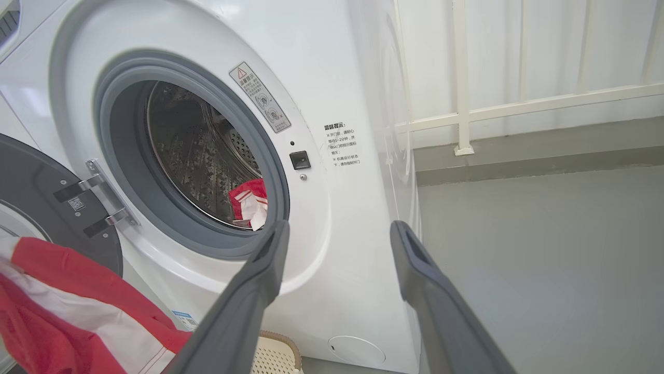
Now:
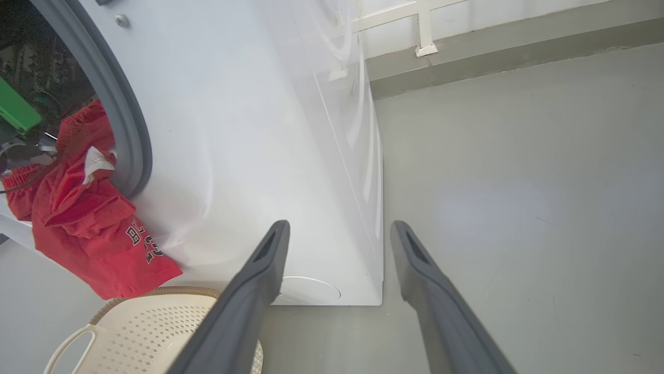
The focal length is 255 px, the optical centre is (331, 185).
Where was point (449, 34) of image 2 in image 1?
[485, 136]
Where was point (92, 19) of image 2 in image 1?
[284, 171]
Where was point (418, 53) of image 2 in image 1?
[457, 152]
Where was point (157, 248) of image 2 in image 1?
hidden
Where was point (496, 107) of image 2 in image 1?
[526, 208]
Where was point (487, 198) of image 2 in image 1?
[515, 292]
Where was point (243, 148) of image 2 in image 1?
[350, 247]
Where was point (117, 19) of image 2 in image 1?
[301, 177]
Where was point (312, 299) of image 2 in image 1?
[359, 359]
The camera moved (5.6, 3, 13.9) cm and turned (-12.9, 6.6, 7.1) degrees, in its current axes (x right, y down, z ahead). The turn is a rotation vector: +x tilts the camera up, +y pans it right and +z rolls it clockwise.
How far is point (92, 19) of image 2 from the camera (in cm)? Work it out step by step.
In image 1: (284, 171)
Lens distortion: too large to triangulate
Estimated depth: about 15.3 cm
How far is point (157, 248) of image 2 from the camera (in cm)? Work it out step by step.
In image 1: hidden, so can't triangulate
Estimated depth: about 30.9 cm
